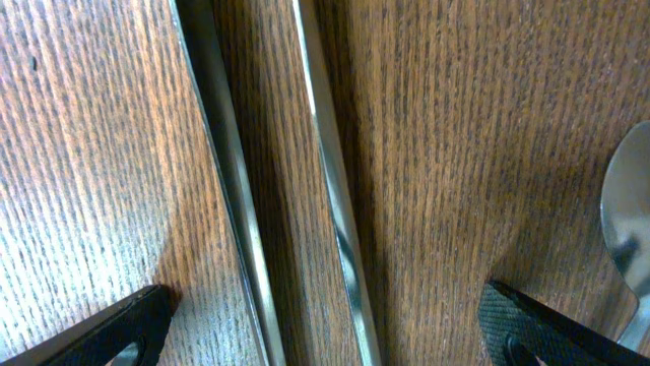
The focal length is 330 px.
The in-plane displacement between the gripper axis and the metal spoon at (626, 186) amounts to 0.078 m to the right and 0.035 m up.
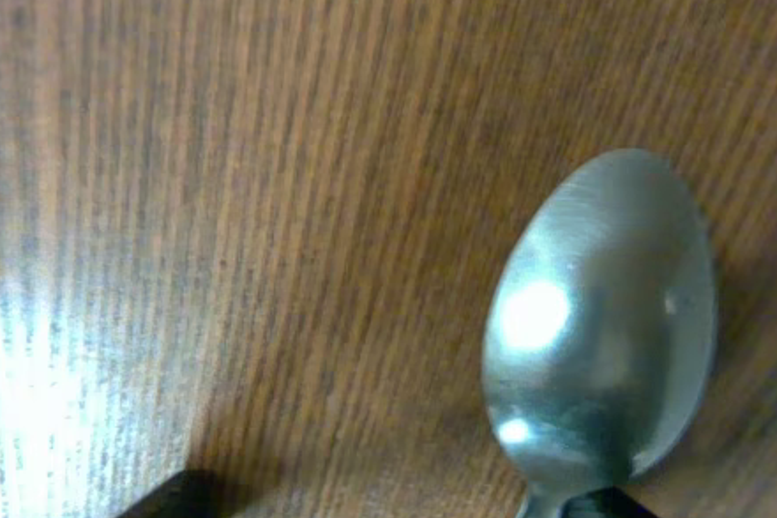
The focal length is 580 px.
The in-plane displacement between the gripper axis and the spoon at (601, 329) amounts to 0.029 m to the right and 0.035 m up.
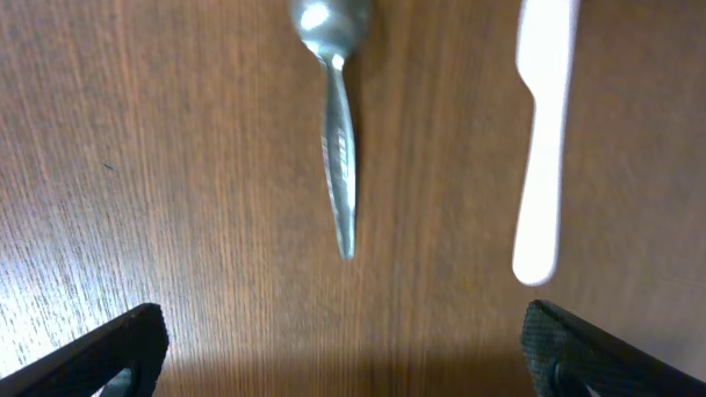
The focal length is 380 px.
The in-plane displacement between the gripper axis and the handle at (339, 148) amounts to 0.003 m to the left and 0.017 m up.
